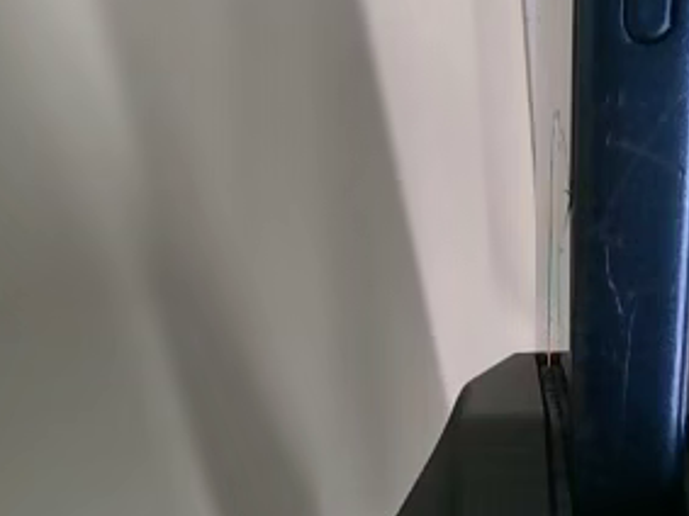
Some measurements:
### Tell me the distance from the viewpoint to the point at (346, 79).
Roughly 16.4 centimeters from the viewpoint.

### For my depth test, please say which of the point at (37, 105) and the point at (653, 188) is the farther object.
The point at (37, 105), by depth.

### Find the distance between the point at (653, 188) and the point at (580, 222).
Just about 0.6 centimeters.

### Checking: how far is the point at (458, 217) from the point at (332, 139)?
That's roughly 3.6 centimeters.

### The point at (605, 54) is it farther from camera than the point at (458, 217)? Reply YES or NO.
NO

